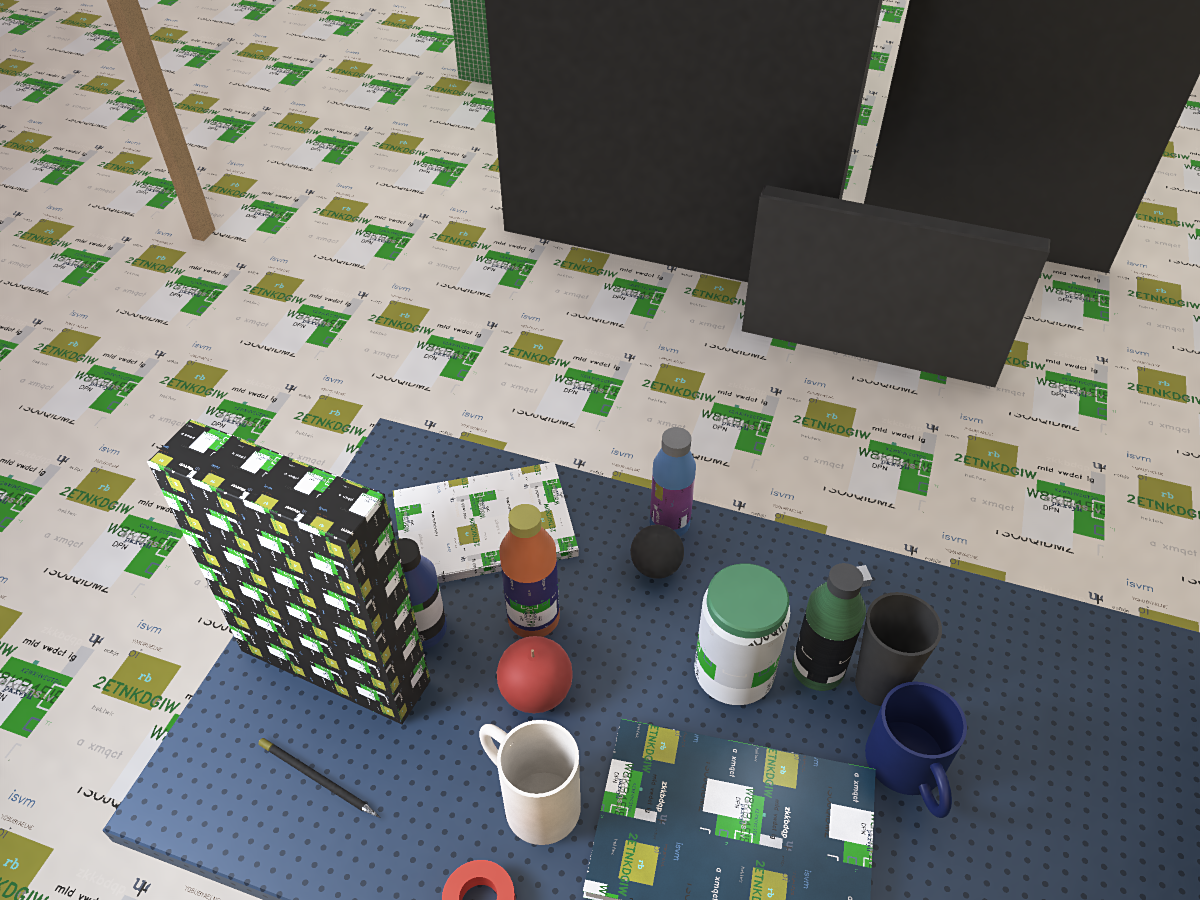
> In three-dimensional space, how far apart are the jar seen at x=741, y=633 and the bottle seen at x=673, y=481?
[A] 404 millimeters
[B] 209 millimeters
B
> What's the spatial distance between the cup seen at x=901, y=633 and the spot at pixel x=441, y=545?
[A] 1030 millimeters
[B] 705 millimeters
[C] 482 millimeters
C
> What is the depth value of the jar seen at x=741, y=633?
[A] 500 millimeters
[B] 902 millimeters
B
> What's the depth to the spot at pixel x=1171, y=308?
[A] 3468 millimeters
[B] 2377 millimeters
B
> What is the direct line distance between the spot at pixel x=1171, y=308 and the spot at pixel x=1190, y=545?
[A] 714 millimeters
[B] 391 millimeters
A
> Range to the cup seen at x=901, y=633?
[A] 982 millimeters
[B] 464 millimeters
A
